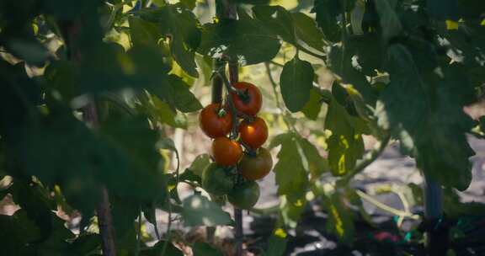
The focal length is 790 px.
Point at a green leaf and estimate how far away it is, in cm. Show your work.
Location: (429, 117)
Edges: (394, 45), (463, 189)
Span in pixels = √((463 - 394)² + (189 - 45)²) = 160 px
Physical span ≈ 20.9 cm
Distance from the camera = focal length × physical span / span in pixels = 790 × 20.9 / 160 = 103.2 cm
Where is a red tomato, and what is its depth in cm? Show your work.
Location: (256, 165)
Edges: (241, 173), (270, 157)
Span in pixels = √((270 - 241)² + (173 - 157)²) = 33 px
Physical span ≈ 5.7 cm
Distance from the camera = focal length × physical span / span in pixels = 790 × 5.7 / 33 = 136.5 cm
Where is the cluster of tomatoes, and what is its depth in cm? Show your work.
Location: (234, 147)
Edges: (236, 206), (239, 82)
Span in pixels = √((239 - 236)² + (206 - 82)²) = 124 px
Physical span ≈ 20.9 cm
Distance from the camera = focal length × physical span / span in pixels = 790 × 20.9 / 124 = 133.2 cm
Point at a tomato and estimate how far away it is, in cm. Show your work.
Location: (215, 121)
Edges: (202, 109), (228, 132)
Span in pixels = √((228 - 202)² + (132 - 109)²) = 35 px
Physical span ≈ 5.8 cm
Distance from the camera = focal length × physical span / span in pixels = 790 × 5.8 / 35 = 130.9 cm
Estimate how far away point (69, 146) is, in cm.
84.9
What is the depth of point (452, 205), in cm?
171.9
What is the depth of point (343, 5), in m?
1.15
